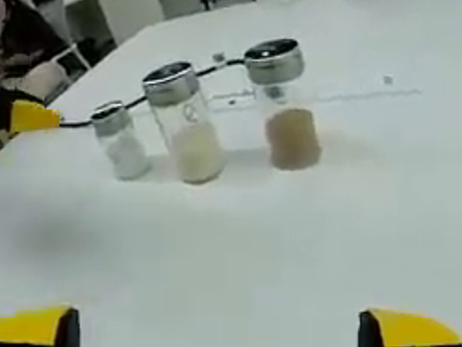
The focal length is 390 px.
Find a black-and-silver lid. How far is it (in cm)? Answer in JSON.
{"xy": [273, 60], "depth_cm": 34.2}
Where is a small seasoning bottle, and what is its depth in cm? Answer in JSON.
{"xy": [114, 125], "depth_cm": 43.1}
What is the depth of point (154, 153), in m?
0.509
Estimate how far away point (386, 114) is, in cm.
42.2
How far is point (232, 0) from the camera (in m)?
4.314
